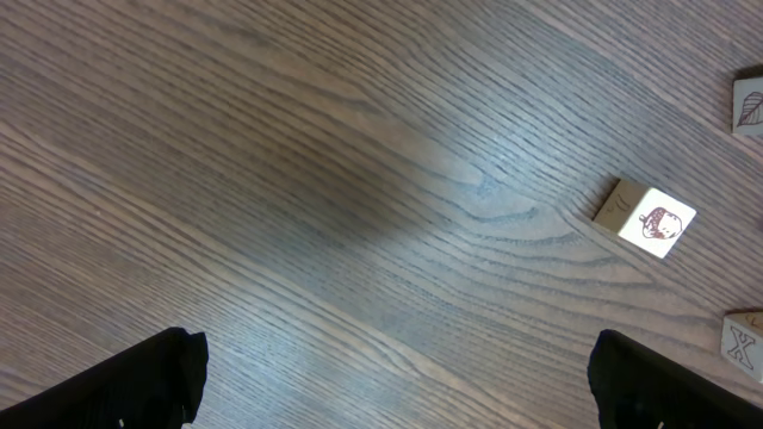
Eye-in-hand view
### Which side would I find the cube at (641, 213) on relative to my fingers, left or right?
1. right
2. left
1

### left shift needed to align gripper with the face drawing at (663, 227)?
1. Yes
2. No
2

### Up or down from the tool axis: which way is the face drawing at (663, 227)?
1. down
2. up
1

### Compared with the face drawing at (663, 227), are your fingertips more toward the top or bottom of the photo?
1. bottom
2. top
1

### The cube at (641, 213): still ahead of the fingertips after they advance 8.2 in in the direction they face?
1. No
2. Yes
1

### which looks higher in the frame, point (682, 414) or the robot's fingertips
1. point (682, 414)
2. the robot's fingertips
2

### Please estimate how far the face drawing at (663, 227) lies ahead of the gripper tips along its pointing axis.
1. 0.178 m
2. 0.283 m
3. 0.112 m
3

